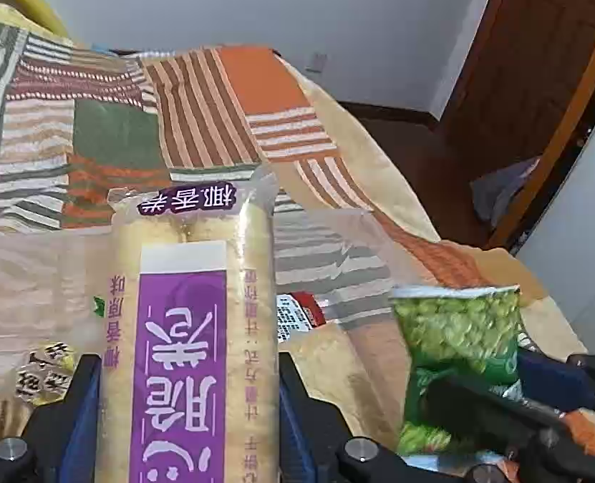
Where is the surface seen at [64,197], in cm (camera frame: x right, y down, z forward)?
(-21.2, -4.3, 36.4)

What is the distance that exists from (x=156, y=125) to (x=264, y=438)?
48.3 centimetres

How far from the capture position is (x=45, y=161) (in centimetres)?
38.4

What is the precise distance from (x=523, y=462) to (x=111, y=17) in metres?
1.548

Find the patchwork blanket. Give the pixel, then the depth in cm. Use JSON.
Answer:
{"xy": [59, 127], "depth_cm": 41.4}

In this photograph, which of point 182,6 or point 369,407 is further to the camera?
point 182,6

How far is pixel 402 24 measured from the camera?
1.835 metres

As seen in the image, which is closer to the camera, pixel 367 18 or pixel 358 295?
pixel 358 295

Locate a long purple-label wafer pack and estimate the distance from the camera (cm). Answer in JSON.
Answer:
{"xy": [183, 385], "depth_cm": 9.2}

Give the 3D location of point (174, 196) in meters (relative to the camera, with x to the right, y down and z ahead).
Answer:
(-0.033, -0.012, 0.114)

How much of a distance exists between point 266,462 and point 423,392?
0.074 metres

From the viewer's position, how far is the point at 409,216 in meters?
0.537

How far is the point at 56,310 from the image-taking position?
0.767 ft

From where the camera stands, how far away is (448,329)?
0.477 ft

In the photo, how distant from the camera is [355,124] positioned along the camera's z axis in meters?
0.608

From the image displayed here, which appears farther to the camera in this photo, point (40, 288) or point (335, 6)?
point (335, 6)

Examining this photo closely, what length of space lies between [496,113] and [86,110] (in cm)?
199.1

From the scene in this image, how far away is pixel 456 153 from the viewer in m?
2.193

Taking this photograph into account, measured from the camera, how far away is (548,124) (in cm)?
168.6
